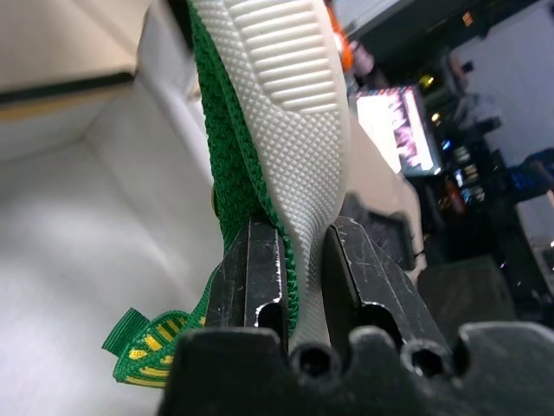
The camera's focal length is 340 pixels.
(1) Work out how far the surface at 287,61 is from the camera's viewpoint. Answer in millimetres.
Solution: approx. 65 millimetres
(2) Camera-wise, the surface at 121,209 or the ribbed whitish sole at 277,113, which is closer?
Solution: the ribbed whitish sole at 277,113
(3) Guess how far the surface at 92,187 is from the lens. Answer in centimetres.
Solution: approx. 19.6 centimetres
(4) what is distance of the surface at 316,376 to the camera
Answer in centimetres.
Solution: approx. 5.8 centimetres
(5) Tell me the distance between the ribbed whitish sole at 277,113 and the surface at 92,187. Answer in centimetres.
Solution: approx. 16.6 centimetres
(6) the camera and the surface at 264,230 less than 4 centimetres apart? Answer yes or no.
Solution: no
